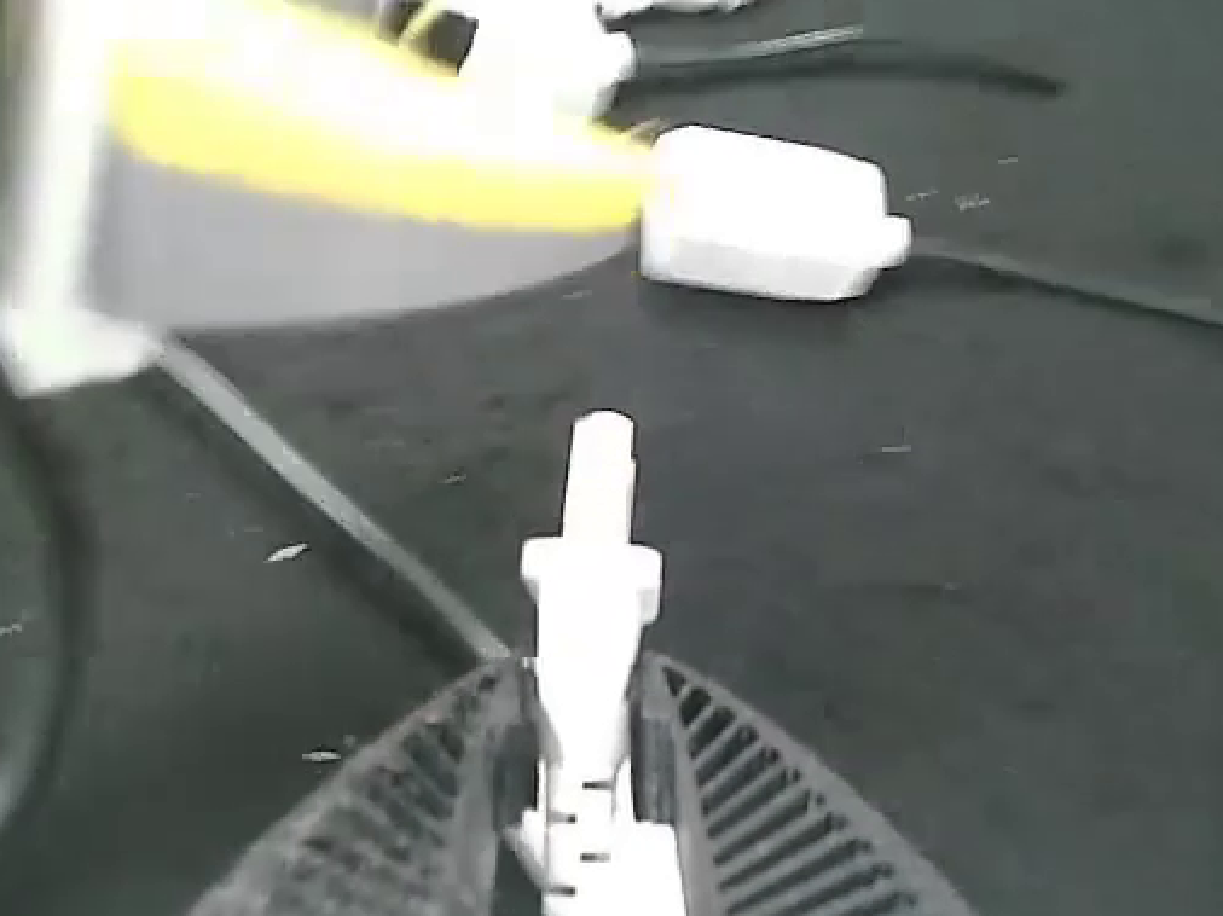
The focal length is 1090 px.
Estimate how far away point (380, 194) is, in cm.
9.5
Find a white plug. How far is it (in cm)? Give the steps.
Location: (748, 213)
Opposite edges: (766, 294), (789, 144)
Span in pixels = √((789 - 766)² + (294 - 144)²) = 152 px
Actual span ≈ 3.2 cm
Depth = focal length · actual span / span in pixels = 1090 · 3.2 / 152 = 22.9 cm
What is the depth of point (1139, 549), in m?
0.235
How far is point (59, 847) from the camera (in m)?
0.180
